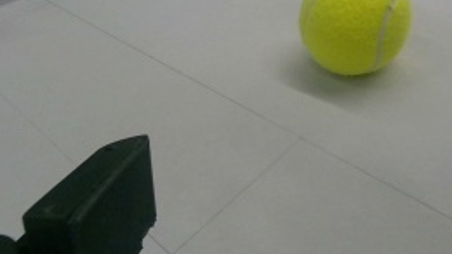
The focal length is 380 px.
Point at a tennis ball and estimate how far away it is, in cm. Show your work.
Location: (353, 13)
Edge pixels: (299, 18), (409, 18)
Apparent size = 409 - 299 = 110 px
Physical size ≈ 6.3 cm
Depth = focal length · physical size / apparent size = 380 · 6.3 / 110 = 21.8 cm
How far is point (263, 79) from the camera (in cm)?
25.5
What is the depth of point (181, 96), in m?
0.247
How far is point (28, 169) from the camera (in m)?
0.210
